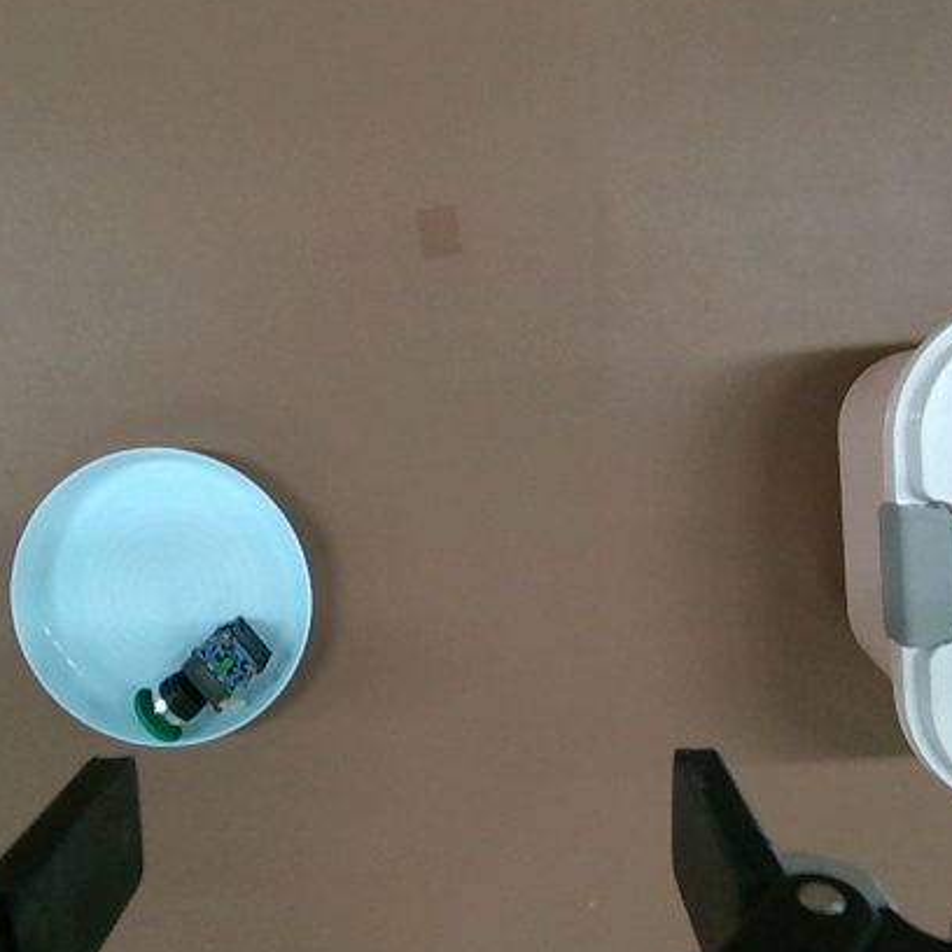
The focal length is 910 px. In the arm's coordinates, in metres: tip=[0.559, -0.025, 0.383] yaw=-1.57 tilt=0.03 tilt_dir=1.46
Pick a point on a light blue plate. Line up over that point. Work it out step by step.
Light blue plate: at (159, 544)
Going straight down, the gripper lands at: (471, 474)
Error right in the picture ≈ -0.193 m
Error up in the picture ≈ -0.041 m
Picture right, in the arm's axes = (cos(yaw), sin(yaw)) = (cos(-1.57), sin(-1.57)) = (0.001, -1.000)
Picture up, in the arm's axes = (-sin(yaw), cos(yaw)) = (1.000, 0.001)
Move = error right × picture right + error up × picture up = -0.193 × (0.001, -1.000) + (-0.041) × (1.000, 0.001) = (-0.041, 0.193) m
Target = tip + move = (0.559, -0.025) + (-0.041, 0.193) = (0.518, 0.168) m
Distance to move = √((-0.041)² + 0.193²) = 0.197 m
Lined up to begin with (within 0.02 m)? 0.197 ≥ 0.02, so no
